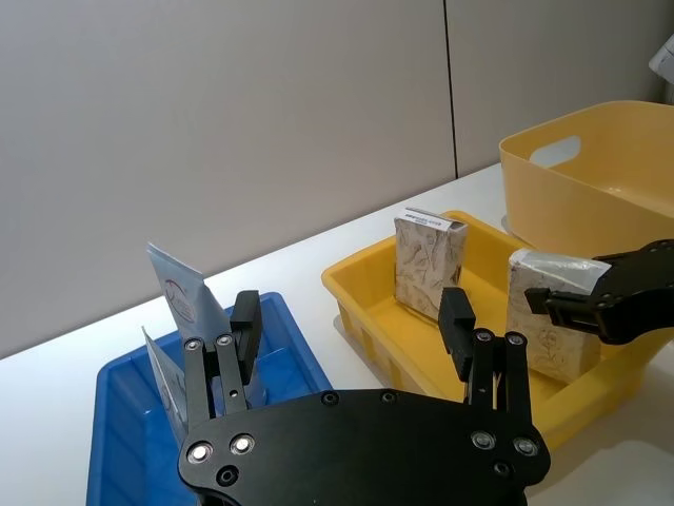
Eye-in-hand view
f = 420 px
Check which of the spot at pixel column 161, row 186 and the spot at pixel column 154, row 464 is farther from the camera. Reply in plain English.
The spot at pixel column 161, row 186 is farther.
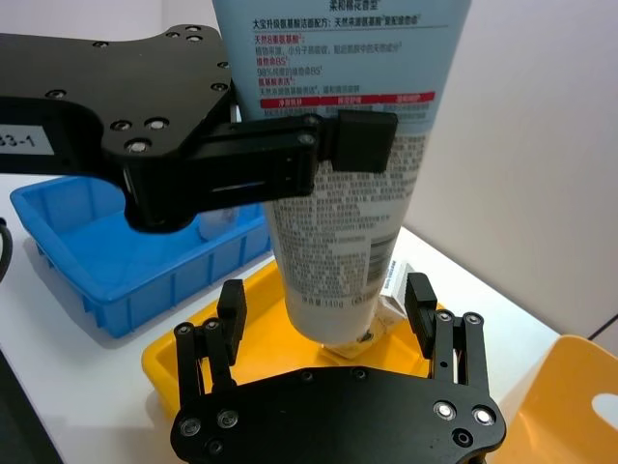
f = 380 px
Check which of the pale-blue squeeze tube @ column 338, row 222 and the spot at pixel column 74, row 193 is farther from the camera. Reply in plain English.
The spot at pixel column 74, row 193 is farther.
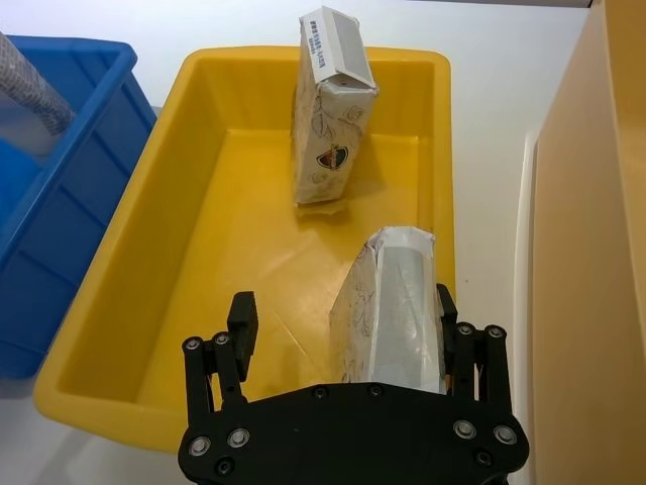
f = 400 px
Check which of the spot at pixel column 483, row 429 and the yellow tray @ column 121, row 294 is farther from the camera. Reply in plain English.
The yellow tray @ column 121, row 294 is farther.
